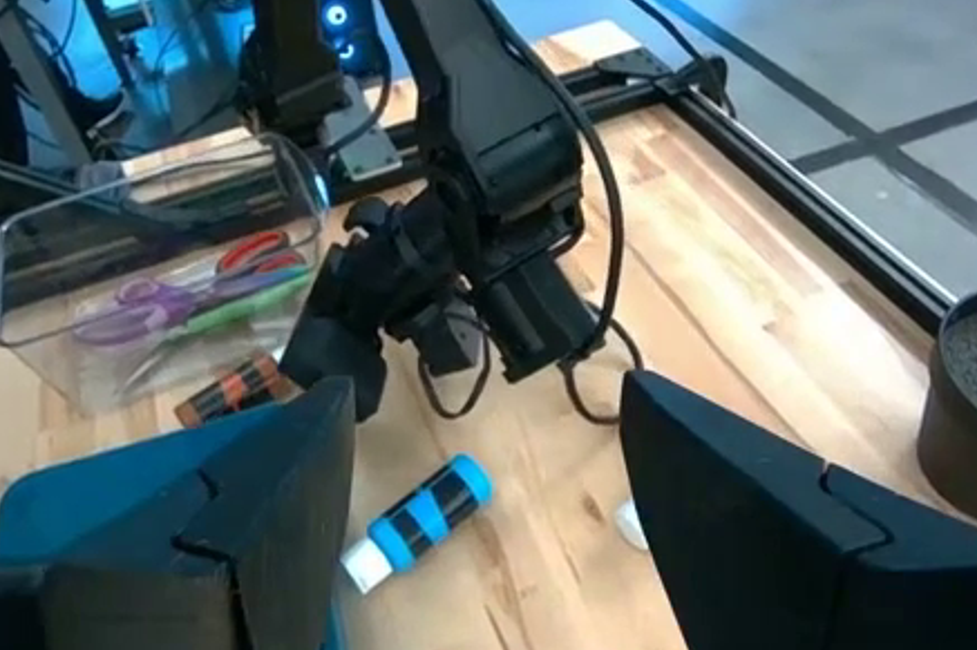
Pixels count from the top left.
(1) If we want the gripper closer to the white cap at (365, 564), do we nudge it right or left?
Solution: left
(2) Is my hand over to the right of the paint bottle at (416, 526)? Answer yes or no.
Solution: yes
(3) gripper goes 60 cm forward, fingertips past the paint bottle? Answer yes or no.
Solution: yes
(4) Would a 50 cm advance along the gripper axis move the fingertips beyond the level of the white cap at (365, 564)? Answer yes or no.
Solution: yes
